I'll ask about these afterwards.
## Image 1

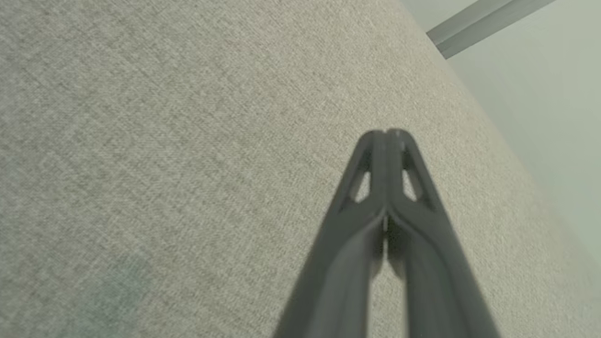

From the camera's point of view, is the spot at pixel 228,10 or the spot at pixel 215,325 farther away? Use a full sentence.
In terms of distance to the camera, between the spot at pixel 215,325 and the spot at pixel 228,10 the larger belongs to the spot at pixel 228,10.
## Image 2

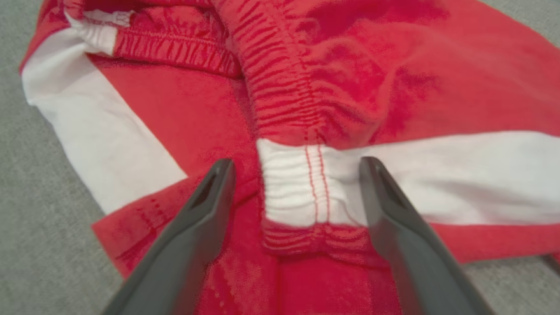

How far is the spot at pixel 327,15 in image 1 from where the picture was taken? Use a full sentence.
The spot at pixel 327,15 in image 1 lies at roughly 26.8 centimeters from the camera.
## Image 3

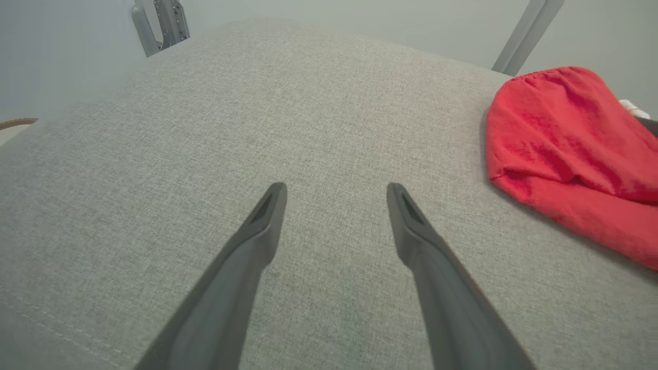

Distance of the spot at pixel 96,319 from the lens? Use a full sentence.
The distance from the camera to the spot at pixel 96,319 is 11.2 centimeters.
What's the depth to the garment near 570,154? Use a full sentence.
Measured from the camera, the garment near 570,154 is 18.4 centimeters away.
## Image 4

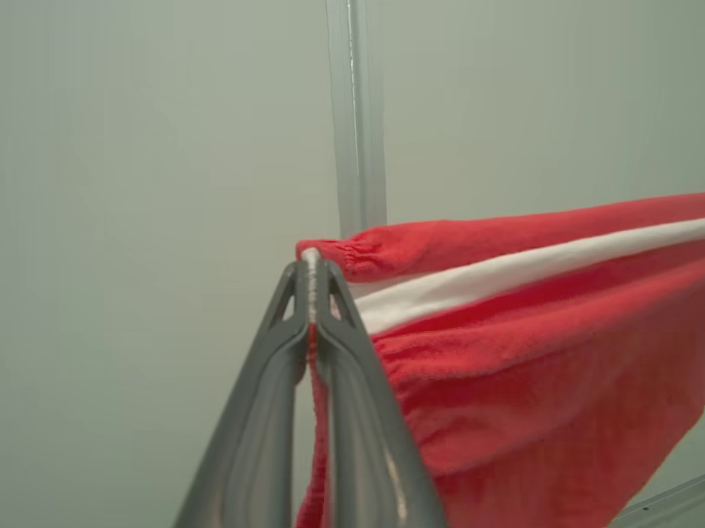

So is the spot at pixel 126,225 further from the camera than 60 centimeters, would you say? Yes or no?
no
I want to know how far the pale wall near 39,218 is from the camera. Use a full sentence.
The pale wall near 39,218 has a depth from the camera of 33.7 centimeters.
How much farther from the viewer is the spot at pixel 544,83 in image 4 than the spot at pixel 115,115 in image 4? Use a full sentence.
The depth gap between the spot at pixel 115,115 in image 4 and the farther spot at pixel 544,83 in image 4 is 16.8 centimeters.
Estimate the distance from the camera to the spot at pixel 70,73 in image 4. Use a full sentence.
The distance between the lens and the spot at pixel 70,73 in image 4 is 32.4 centimeters.
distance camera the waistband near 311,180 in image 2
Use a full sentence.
The camera is separated from the waistband near 311,180 in image 2 by 10.3 centimeters.
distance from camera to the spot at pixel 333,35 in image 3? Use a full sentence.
The camera is separated from the spot at pixel 333,35 in image 3 by 35.0 centimeters.
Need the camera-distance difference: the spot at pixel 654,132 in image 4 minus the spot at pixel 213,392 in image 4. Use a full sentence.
Along the depth axis, the spot at pixel 654,132 in image 4 lies beyond the spot at pixel 213,392 in image 4 by 19.1 centimeters.
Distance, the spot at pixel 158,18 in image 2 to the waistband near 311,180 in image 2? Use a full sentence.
distance from the spot at pixel 158,18 in image 2 to the waistband near 311,180 in image 2 is roughly 10.0 centimeters
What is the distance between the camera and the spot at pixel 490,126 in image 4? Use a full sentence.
The range from the camera to the spot at pixel 490,126 in image 4 is 49.9 centimeters.
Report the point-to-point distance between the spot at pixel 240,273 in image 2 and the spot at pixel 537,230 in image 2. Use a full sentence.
distance from the spot at pixel 240,273 in image 2 to the spot at pixel 537,230 in image 2 is roughly 9.8 centimeters
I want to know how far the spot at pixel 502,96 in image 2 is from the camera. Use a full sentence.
Seen from the camera, the spot at pixel 502,96 in image 2 lies at a depth of 11.3 centimeters.
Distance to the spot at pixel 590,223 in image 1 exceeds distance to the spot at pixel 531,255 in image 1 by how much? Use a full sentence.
Along the depth axis, the spot at pixel 590,223 in image 1 lies beyond the spot at pixel 531,255 in image 1 by 46.6 centimeters.
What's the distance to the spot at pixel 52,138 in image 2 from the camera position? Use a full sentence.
Along the camera's viewing axis, the spot at pixel 52,138 in image 2 is 13.1 centimeters out.
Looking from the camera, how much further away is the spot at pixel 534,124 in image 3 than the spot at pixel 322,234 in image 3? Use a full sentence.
Taking the spot at pixel 322,234 in image 3 as the reference, the spot at pixel 534,124 in image 3 is farther away by 5.1 centimeters.
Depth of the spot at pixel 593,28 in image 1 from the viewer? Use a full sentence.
The spot at pixel 593,28 in image 1 appears at a camera distance of 57.3 centimeters.
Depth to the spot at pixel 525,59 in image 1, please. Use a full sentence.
Looking through the camera, the spot at pixel 525,59 in image 1 is about 64.1 centimeters away.
